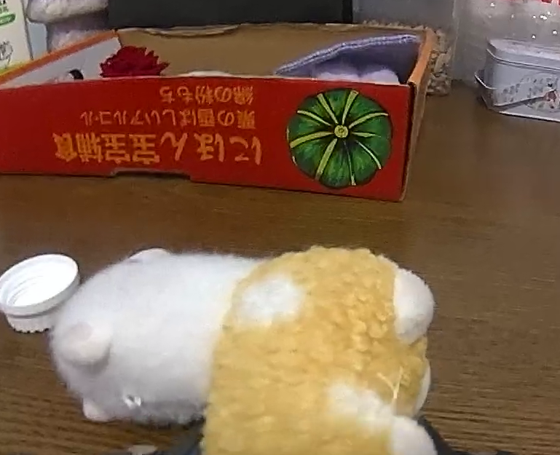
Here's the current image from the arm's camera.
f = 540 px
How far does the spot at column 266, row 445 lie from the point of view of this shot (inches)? 3.7 inches.
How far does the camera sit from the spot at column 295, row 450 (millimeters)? 92 millimeters.
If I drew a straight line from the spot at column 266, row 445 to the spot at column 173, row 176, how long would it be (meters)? 0.272 meters.
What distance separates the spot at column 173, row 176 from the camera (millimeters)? 347 millimeters.
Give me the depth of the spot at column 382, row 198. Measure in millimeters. 306 millimeters.
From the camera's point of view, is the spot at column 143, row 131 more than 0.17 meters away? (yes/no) Yes.
